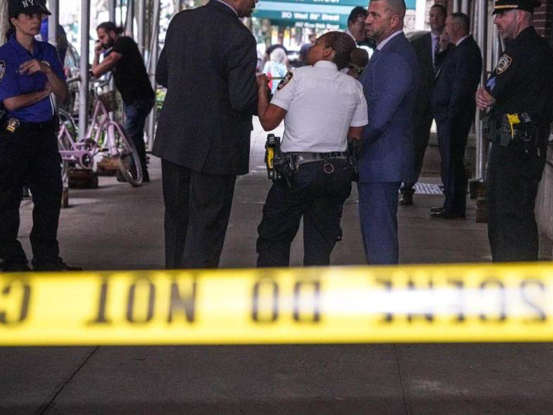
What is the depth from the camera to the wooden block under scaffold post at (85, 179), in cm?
1207.8
